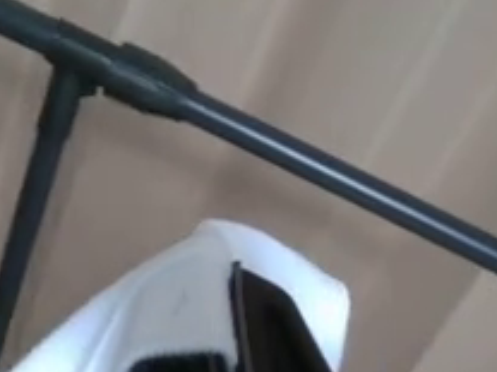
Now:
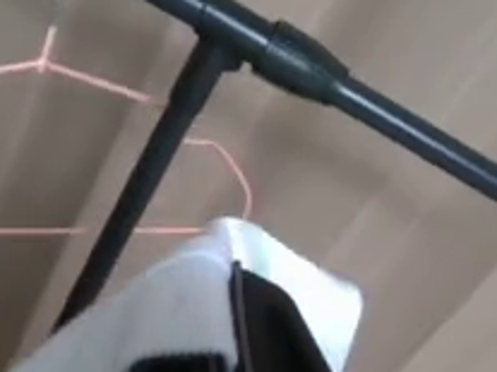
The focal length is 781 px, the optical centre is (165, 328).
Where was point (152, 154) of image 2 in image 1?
[33, 182]
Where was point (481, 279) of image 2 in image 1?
[449, 308]
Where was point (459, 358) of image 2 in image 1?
out of view
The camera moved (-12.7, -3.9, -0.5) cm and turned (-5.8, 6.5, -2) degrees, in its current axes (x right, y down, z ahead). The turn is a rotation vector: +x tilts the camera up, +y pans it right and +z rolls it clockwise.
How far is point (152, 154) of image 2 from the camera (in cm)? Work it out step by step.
Match in image 1: (33, 182)
Lens distortion: small
Corrected for the turn = (33, 182) rotated by (5.8, -6.5, 2) degrees = (-58, 87)
Disparity in x = -58 − 152 = -210 px
Pixels from centre = -58 − 165 = -223 px
Depth = (focal length × move right − pixels from centre × move ahead) ÷ disparity = (781 × (-12.7) − (-223) × (-0.5)) ÷ (-210) = (-9918.7 − 111.5) ÷ (-210) = -10030.2 ÷ (-210) = 47.8 cm
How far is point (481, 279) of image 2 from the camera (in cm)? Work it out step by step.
Match in image 1: (449, 308)
Lens distortion: small
Corrected for the turn = (449, 308) rotated by (5.8, -6.5, 2) degrees = (356, 239)
Disparity in x = 356 − 481 = -125 px
Pixels from centre = 356 − 165 = 191 px
Depth = (focal length × move right − pixels from centre × move ahead) ÷ disparity = (781 × (-12.7) − 191 × (-0.5)) ÷ (-125) = (-9918.7 − (-95.5)) ÷ (-125) = -9823.2 ÷ (-125) = 78.6 cm
